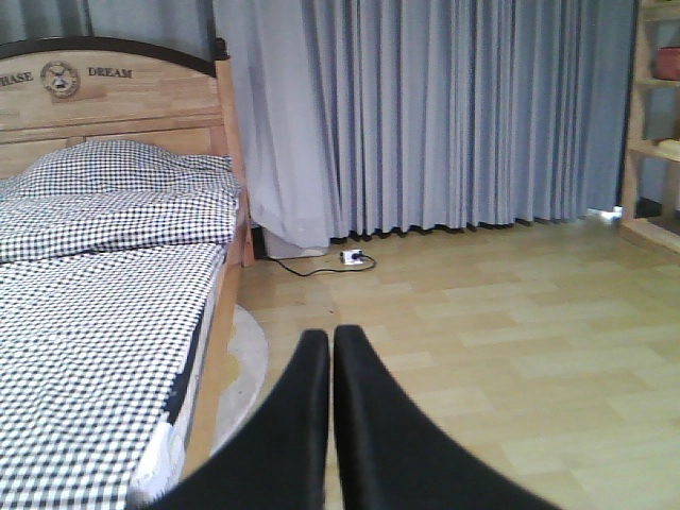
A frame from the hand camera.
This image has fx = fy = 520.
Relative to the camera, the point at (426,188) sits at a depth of 2.7 m.
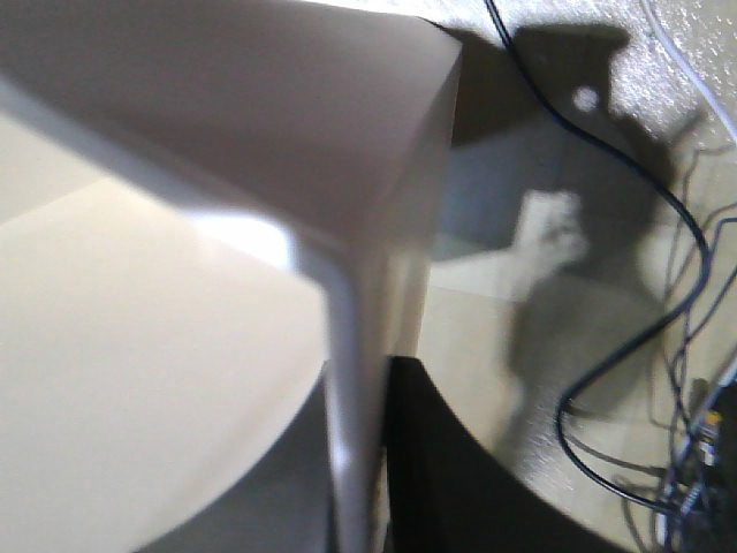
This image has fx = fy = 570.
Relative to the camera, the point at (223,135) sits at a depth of 0.1 m.
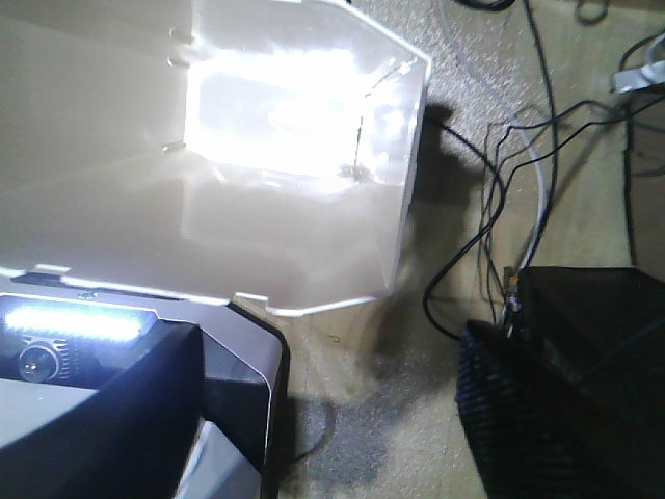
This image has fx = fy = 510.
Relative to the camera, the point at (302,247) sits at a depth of 0.5 m.
